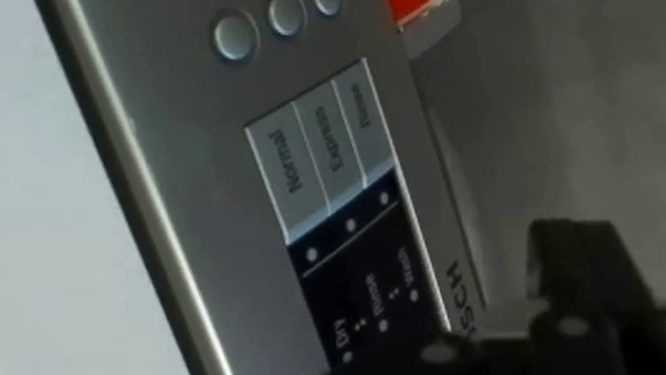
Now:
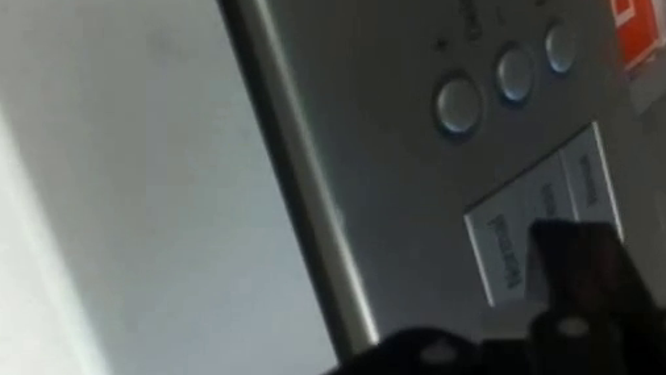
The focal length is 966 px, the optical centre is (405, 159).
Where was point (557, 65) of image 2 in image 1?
[324, 8]
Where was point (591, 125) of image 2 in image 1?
[361, 61]
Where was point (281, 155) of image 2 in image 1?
[74, 71]
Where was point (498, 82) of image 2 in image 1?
[269, 19]
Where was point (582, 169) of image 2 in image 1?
[353, 95]
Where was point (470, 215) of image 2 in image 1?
[250, 128]
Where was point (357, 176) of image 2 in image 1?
[143, 90]
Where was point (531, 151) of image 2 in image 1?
[304, 79]
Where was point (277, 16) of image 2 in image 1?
out of view
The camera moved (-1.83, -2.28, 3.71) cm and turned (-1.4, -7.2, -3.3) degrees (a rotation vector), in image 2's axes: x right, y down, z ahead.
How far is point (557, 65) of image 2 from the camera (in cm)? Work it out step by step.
Same point in image 1: (324, 8)
Lens distortion: small
Without the rotation = (324, 8) rotated by (1.4, 7.2, 3.3) degrees = (455, -17)
Disparity in x = 455 - 557 = -102 px
Pixels from centre = 455 - 405 = 50 px
Depth = (focal length × move right - pixels from centre × move ahead) / disparity = (966 × (-1.83) - 50 × 3.71) / (-102) = (-1767.78 - 185.5) / (-102) = -1953.28 / (-102) = 19.1 cm
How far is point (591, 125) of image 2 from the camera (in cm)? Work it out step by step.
Same point in image 1: (361, 61)
Lens distortion: small
Without the rotation = (361, 61) rotated by (1.4, 7.2, 3.3) degrees = (489, 38)
Disparity in x = 489 - 591 = -102 px
Pixels from centre = 489 - 405 = 84 px
Depth = (focal length × move right - pixels from centre × move ahead) / disparity = (966 × (-1.83) - 84 × 3.71) / (-102) = (-1767.78 - 311.64) / (-102) = -2079.42 / (-102) = 20.4 cm
